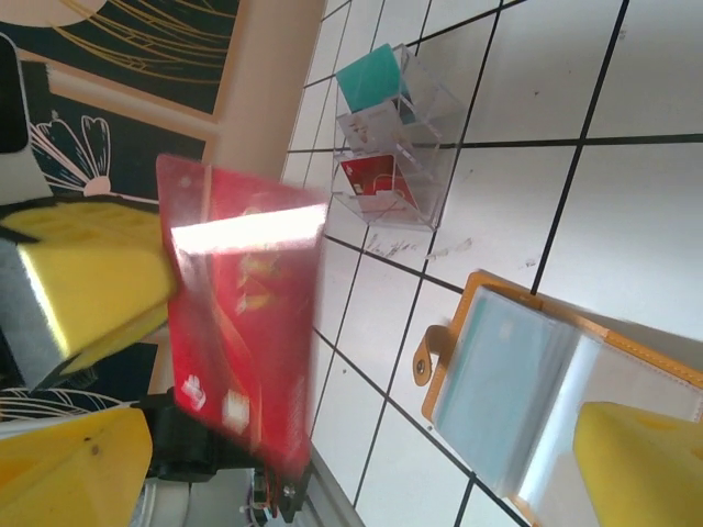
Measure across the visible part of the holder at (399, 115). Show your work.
Actual span ≈ 13.3 cm
Edges: (397, 226), (403, 46)
Span in the image = √((403 − 397)² + (226 − 46)²) = 180 px
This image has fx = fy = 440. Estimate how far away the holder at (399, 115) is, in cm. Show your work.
Distance from the camera = focal length × actual span / span in the image = 440 × 13.3 / 180 = 32.5 cm
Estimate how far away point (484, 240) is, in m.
0.280
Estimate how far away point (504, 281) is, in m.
0.259
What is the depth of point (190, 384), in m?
0.135
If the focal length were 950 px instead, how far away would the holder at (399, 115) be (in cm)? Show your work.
Distance from the camera = focal length × actual span / span in the image = 950 × 13.3 / 180 = 70.2 cm
